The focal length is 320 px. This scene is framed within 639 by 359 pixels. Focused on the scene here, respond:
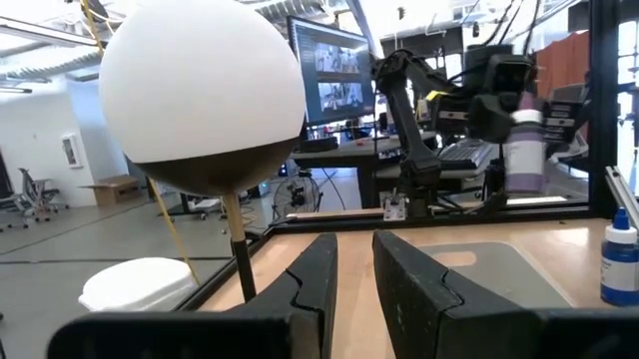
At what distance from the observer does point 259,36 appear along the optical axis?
0.923ft

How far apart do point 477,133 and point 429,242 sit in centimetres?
27.9

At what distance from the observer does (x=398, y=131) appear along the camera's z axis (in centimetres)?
74.3

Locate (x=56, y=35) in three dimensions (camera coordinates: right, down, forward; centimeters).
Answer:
(-353.1, -196.8, 425.9)

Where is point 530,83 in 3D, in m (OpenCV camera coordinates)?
(0.285, -0.137, 0.438)

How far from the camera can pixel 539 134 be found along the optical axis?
0.339m

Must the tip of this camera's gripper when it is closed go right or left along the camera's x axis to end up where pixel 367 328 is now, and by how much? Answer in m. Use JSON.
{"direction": "right", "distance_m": 0.048}

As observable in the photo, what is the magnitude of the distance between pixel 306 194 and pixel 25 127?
17.134 feet

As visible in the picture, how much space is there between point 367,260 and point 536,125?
358 mm

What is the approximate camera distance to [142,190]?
552.7 centimetres

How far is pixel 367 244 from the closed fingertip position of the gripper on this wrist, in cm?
57.4

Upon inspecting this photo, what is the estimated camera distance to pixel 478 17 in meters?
4.469

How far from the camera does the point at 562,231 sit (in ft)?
1.969

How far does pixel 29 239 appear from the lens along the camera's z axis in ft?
14.136

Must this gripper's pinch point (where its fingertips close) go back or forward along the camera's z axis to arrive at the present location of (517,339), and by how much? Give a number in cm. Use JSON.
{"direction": "back", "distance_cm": 7.0}

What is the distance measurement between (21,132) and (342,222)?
6.895 metres

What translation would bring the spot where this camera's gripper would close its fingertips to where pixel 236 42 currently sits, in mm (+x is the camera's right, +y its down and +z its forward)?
(-81, -136, 158)

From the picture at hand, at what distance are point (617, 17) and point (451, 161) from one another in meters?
0.487

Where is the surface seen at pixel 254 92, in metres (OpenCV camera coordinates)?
(-0.058, -0.078, 0.276)

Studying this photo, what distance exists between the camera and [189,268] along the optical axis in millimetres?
1249

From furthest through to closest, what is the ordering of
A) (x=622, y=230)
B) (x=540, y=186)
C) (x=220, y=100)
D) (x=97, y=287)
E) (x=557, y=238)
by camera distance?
(x=97, y=287)
(x=557, y=238)
(x=622, y=230)
(x=540, y=186)
(x=220, y=100)

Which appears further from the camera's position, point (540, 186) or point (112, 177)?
point (112, 177)

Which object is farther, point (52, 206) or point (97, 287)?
point (52, 206)

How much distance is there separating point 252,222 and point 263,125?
352.5cm

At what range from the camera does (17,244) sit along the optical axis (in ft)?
13.665

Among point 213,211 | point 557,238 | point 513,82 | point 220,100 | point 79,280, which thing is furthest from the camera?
point 213,211

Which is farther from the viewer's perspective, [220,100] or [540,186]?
[540,186]
